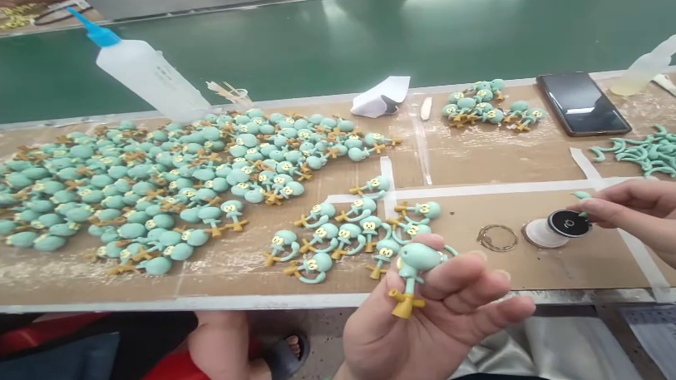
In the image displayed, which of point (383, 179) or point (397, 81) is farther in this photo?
point (397, 81)

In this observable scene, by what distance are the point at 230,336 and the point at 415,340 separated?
62.9 centimetres

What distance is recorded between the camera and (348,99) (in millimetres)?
454

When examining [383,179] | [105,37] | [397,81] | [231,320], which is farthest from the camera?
[231,320]

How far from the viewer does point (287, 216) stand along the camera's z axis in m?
0.35

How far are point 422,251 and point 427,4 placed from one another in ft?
5.47

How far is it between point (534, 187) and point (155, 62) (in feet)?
1.83

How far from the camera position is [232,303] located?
30.6 centimetres

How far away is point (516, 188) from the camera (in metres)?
0.29

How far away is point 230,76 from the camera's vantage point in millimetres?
1110

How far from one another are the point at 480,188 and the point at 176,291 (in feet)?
1.28

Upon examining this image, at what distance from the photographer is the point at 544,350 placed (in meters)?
0.28

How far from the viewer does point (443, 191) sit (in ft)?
1.04

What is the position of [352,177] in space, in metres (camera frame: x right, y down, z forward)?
(0.022, -0.023, 0.362)

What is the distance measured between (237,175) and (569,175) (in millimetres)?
424

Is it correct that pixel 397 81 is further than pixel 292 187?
Yes

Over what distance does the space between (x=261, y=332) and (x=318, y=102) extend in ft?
2.70

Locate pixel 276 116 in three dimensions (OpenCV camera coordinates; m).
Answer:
(-0.095, -0.157, 0.438)

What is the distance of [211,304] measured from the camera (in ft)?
1.02

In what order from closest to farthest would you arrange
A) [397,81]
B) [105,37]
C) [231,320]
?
1. [105,37]
2. [397,81]
3. [231,320]

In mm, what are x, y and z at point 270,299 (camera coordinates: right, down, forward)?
(-69, 155, 300)

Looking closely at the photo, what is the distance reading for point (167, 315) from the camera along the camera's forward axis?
0.54 metres

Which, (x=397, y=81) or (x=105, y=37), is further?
(x=397, y=81)
